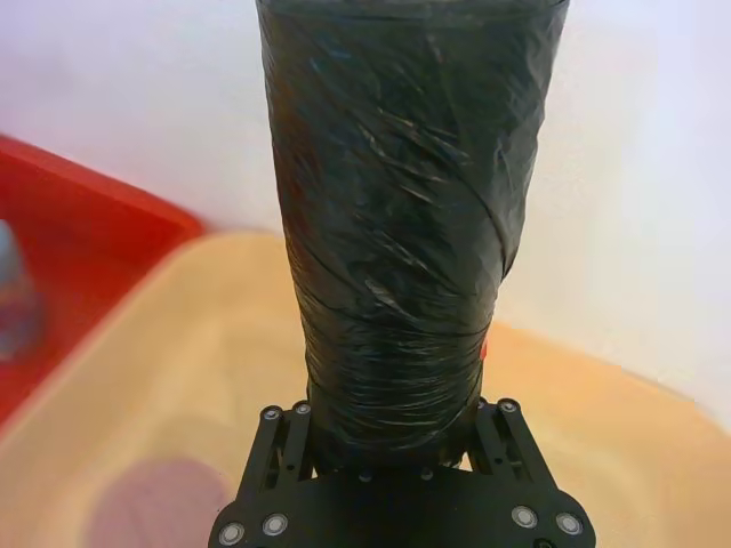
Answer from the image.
- Let me know the depth of the roll near (400, 228).
[A] 4.4 centimeters [B] 8.4 centimeters
- B
- The surface at (56, 391) or the surface at (361, 186), farther from camera?
[A] the surface at (361, 186) [B] the surface at (56, 391)
- B
- Quick one: the surface at (272, 57) or the surface at (515, 452), which is farther out from the camera?
[A] the surface at (272, 57) [B] the surface at (515, 452)
- B
- I wonder if the surface at (522, 384) is further away from the camera than the surface at (438, 408).
[A] No [B] Yes
- B
